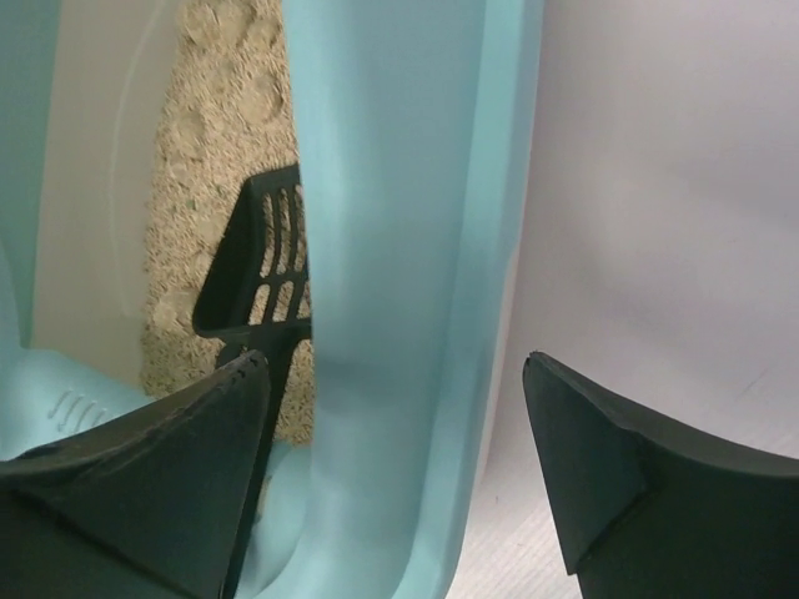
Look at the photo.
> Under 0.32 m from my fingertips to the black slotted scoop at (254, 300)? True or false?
true
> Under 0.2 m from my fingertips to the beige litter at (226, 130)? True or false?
false
